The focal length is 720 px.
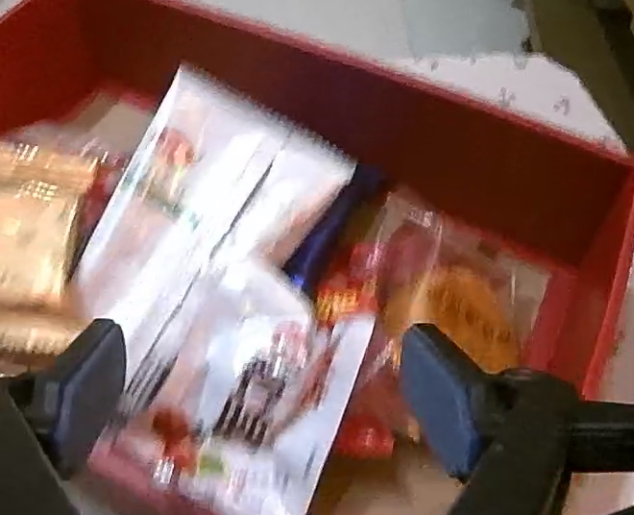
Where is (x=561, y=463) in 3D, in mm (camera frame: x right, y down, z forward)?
(28, 24, 77)

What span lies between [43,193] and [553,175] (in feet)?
0.65

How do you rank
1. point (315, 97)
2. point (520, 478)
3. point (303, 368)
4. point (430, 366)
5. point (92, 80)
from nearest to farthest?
point (520, 478)
point (430, 366)
point (303, 368)
point (315, 97)
point (92, 80)

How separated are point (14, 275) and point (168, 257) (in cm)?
5.3

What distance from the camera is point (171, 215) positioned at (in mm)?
247

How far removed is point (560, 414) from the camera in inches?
3.47

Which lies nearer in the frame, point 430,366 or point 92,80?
point 430,366

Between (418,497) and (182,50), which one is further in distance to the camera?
(182,50)

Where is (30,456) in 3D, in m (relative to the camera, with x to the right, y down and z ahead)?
(-0.031, 0.023, 0.073)

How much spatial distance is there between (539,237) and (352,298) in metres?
0.10

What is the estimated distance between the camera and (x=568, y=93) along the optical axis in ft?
1.29

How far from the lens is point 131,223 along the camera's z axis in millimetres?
244

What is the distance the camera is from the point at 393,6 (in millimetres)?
937

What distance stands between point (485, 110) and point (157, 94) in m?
0.17

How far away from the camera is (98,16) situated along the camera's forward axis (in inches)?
13.19

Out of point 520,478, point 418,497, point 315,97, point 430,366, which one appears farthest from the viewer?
point 315,97

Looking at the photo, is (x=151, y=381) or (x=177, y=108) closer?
(x=151, y=381)

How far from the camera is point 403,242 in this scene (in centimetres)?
26.2

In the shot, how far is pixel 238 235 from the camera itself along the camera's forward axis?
0.25 meters

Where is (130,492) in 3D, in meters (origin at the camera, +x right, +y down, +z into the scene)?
(-0.050, 0.066, 0.188)

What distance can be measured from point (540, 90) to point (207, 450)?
28.1 cm

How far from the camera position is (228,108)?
10.16 inches

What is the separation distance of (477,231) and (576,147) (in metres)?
0.07
